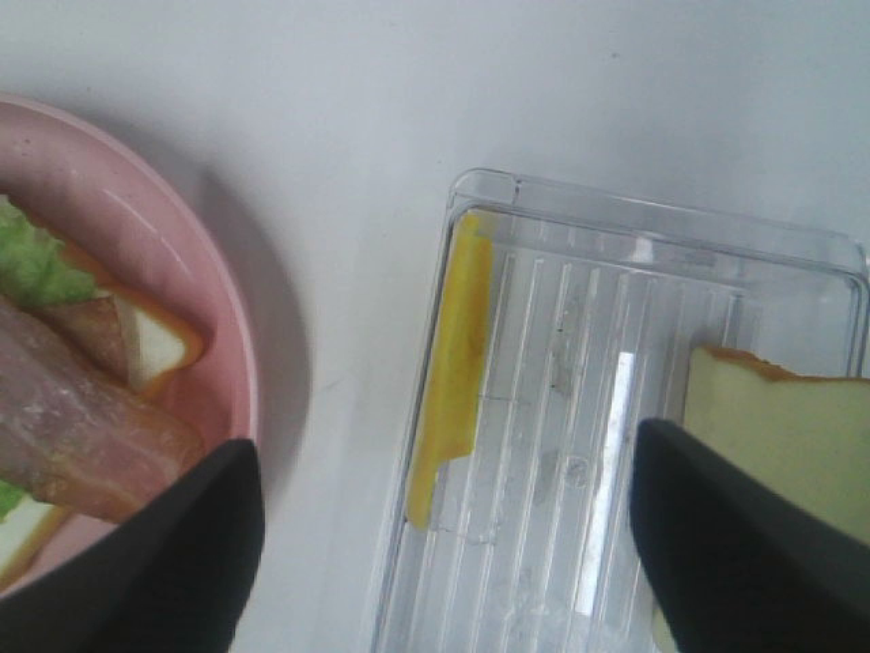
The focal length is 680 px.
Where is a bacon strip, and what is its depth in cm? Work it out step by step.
Position in the image: (86, 445)
Edges: (23, 486), (103, 374)
Apparent span = √((103 - 23)² + (486 - 374)²) = 138 px
Actual span ≈ 4.1 cm
Distance from the camera = focal length × actual span / apparent span = 680 × 4.1 / 138 = 20.2 cm
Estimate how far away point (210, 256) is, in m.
0.22
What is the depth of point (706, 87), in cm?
26.0
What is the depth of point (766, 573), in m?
0.08
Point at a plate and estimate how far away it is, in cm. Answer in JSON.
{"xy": [68, 173], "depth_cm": 24.1}
